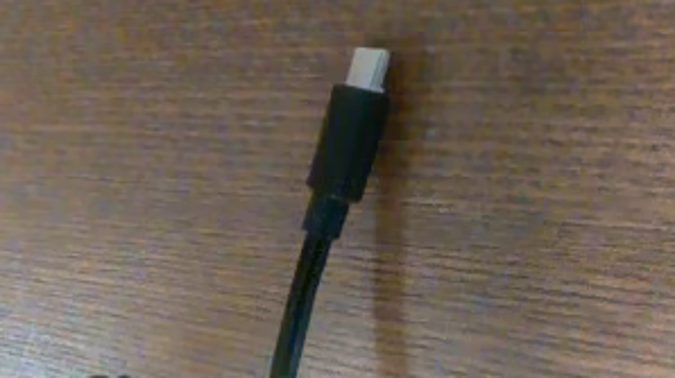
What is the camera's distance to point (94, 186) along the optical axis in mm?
168

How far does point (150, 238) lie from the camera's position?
16.2cm

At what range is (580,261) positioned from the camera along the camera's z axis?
0.116 metres

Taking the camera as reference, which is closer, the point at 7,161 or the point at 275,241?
the point at 275,241

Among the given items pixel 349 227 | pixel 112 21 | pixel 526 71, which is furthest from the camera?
pixel 112 21

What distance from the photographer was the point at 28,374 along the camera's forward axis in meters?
0.193

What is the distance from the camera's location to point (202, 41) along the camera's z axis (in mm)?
145

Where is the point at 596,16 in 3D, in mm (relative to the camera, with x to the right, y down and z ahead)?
(38, -25, 109)

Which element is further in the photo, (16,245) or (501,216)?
(16,245)

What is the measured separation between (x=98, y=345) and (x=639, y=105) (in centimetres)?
13.2

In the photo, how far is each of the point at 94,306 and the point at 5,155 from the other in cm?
4.6

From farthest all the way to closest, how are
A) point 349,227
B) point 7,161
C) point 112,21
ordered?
point 7,161
point 112,21
point 349,227

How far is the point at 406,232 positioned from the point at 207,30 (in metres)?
0.056

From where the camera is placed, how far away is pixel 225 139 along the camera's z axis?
0.146 meters

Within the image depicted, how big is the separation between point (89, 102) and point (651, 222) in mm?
119

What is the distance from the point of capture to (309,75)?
0.441 feet

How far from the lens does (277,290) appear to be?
146 mm

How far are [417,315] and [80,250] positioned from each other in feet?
0.287

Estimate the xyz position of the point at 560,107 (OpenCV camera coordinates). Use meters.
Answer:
(0.034, -0.012, 0.113)

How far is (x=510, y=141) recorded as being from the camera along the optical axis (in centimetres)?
11.8

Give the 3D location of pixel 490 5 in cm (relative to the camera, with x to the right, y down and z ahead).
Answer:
(2.4, -2.9, 11.6)

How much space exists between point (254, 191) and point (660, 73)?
0.075 m

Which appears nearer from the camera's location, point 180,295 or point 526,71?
point 526,71
